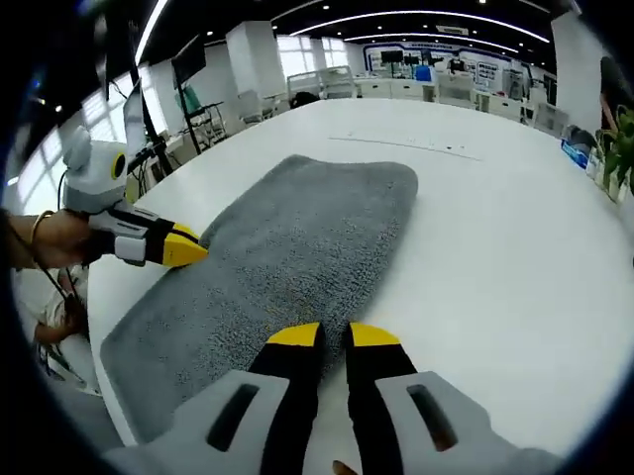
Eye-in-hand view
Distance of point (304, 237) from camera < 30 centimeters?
yes
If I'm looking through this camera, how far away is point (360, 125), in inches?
18.1
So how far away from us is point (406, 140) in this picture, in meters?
0.351
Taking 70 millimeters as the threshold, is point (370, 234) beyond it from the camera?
yes
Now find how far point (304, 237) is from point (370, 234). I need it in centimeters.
5.0
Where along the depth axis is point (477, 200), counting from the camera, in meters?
0.198
